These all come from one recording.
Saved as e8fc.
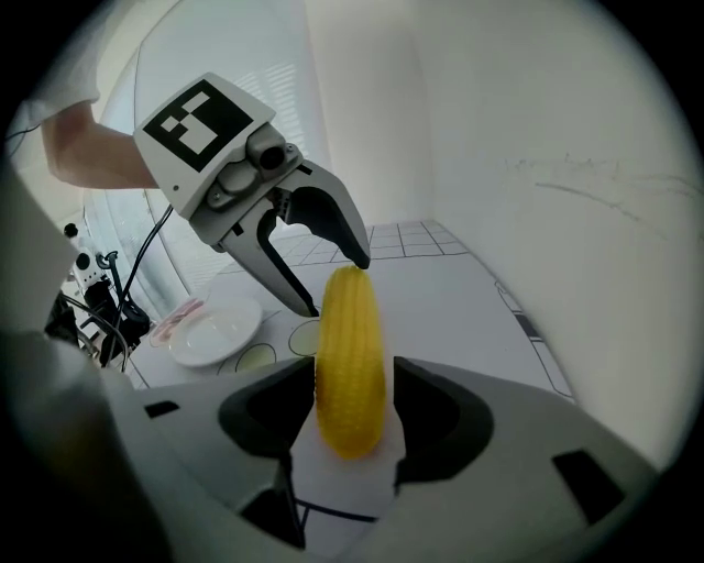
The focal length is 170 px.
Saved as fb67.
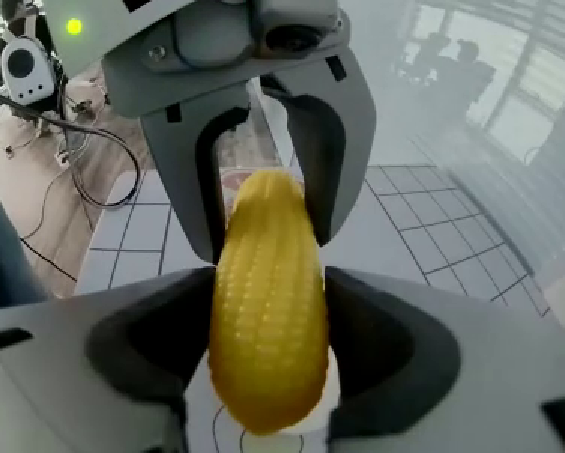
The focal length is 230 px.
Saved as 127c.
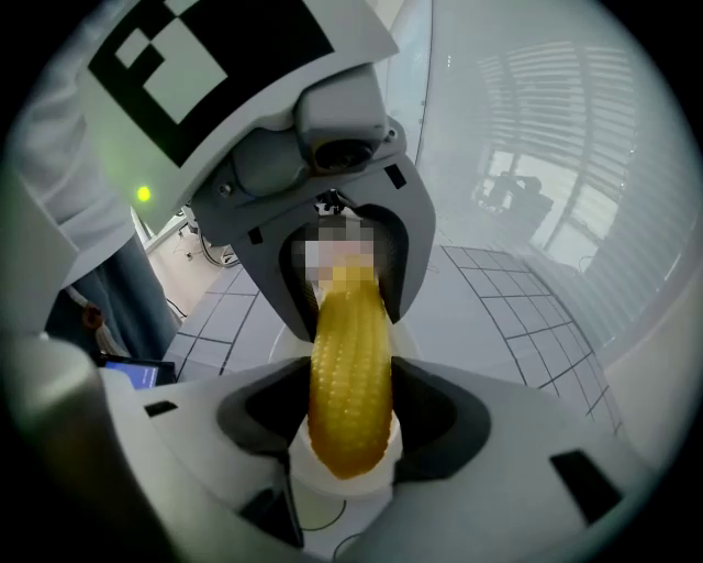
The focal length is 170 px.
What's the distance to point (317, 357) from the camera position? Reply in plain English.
Maybe 6.8 cm.
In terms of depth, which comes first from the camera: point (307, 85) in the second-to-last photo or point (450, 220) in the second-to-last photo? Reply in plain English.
Pretty sure it's point (307, 85) in the second-to-last photo.
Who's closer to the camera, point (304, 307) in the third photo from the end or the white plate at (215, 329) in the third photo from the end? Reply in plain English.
Point (304, 307) in the third photo from the end is nearer.
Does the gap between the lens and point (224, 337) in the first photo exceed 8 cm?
yep
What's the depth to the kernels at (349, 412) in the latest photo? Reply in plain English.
It's roughly 4.7 cm from the lens.
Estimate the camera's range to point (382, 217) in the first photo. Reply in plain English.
44.6 cm.
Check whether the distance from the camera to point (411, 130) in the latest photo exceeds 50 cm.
yep
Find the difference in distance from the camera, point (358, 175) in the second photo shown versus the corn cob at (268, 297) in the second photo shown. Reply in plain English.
5.5 cm.
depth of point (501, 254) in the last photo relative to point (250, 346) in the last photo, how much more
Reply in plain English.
About 15.6 cm further away.
